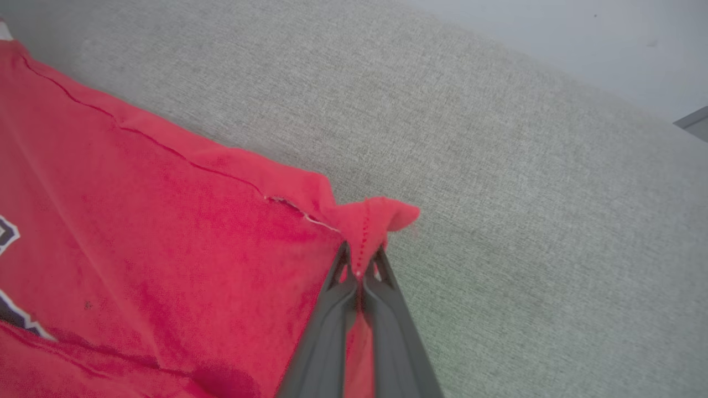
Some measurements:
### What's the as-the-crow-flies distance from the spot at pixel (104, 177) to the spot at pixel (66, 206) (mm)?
Roughly 28 mm

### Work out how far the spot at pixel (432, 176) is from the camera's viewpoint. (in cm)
Roughly 17.5 cm

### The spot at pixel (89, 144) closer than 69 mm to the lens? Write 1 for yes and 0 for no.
0

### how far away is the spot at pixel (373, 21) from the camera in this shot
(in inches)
Roughly 8.2 in

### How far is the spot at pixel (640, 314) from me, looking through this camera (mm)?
Roughly 161 mm

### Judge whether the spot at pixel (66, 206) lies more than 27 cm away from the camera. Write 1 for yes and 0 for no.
0

